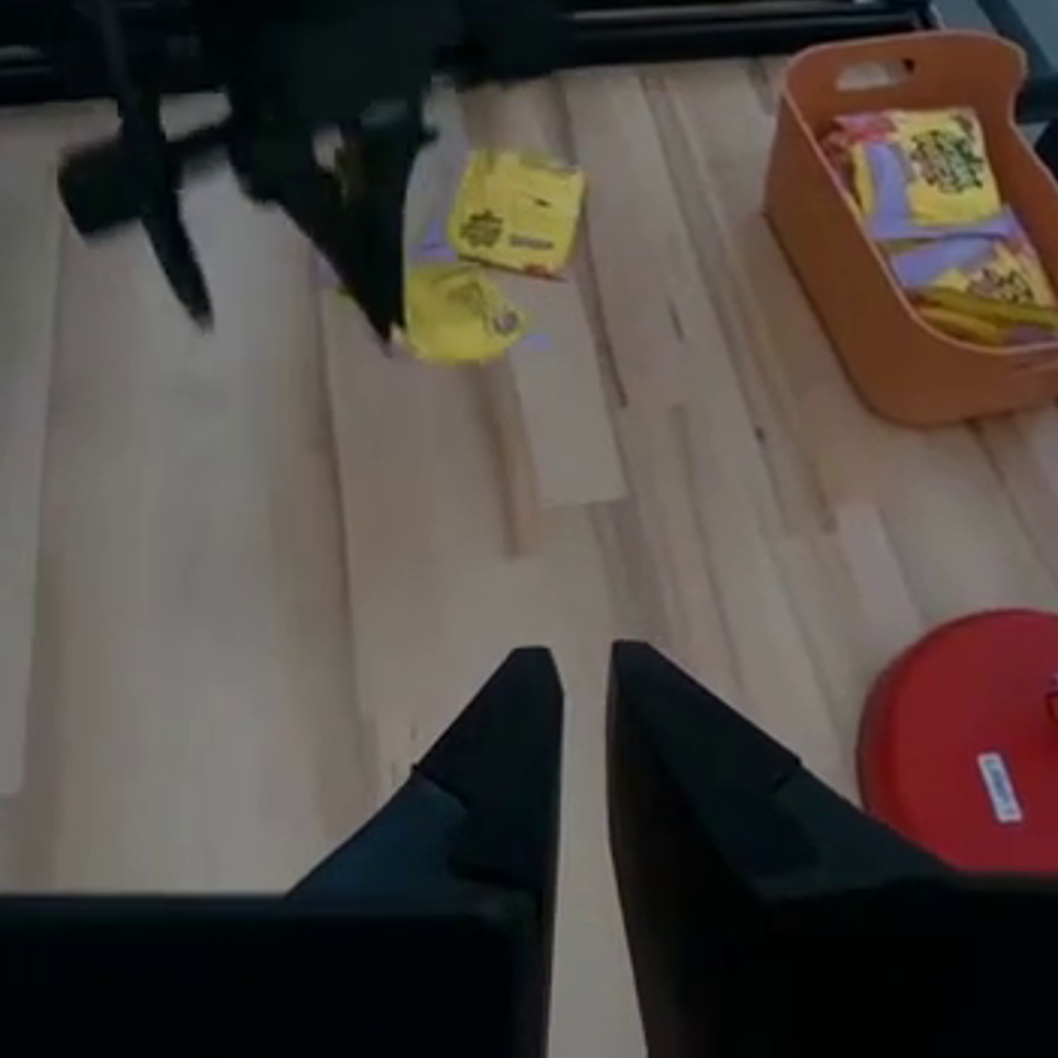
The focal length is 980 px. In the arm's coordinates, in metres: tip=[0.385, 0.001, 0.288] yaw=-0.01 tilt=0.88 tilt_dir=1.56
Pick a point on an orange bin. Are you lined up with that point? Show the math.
Orange bin: at (926, 378)
Where the gripper would land if lowered straight down: (486, 958)
Error right in the picture ≈ 0.203 m
Error up in the picture ≈ 0.242 m
Picture right, in the arm's axes = (cos(yaw), sin(yaw)) = (cos(-0.01), sin(-0.01)) = (1.000, -0.010)
Picture up, in the arm's axes = (-sin(yaw), cos(yaw)) = (0.010, 1.000)
Move = error right · picture right + error up · picture up = 0.203 · (1.000, -0.010) + 0.242 · (0.010, 1.000) = (0.205, 0.240) m
Goal = tip + move = (0.385, 0.001) + (0.205, 0.240) = (0.590, 0.241) m
Length of the move = √(0.205² + 0.240²) = 0.316 m
Lined up (within 0.02 m)? 0.316 ≥ 0.02, so no
